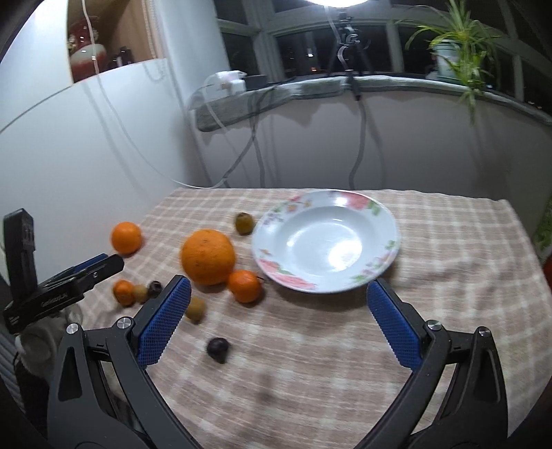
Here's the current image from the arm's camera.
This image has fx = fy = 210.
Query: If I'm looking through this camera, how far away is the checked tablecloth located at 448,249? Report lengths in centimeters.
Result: Around 20.9 cm.
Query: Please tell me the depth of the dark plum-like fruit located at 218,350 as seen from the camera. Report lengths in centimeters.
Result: Around 16.6 cm.
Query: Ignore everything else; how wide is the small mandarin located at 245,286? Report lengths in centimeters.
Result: Around 4.0 cm.
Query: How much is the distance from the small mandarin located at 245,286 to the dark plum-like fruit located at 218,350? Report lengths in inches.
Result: Around 2.9 in.
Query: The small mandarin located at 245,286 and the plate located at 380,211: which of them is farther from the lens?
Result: The plate.
